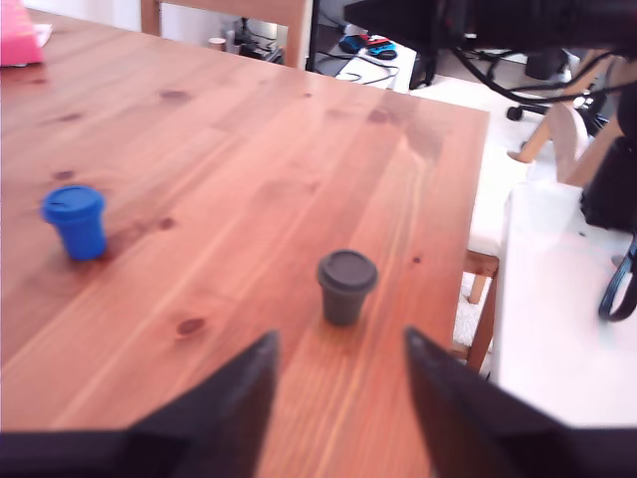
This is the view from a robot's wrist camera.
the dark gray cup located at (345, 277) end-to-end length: 44 mm
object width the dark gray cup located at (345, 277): 31 mm
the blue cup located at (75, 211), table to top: 42 mm
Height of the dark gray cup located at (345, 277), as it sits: 42 mm
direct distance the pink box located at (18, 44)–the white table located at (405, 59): 1533 mm
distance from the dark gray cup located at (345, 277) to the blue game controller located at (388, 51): 1662 mm
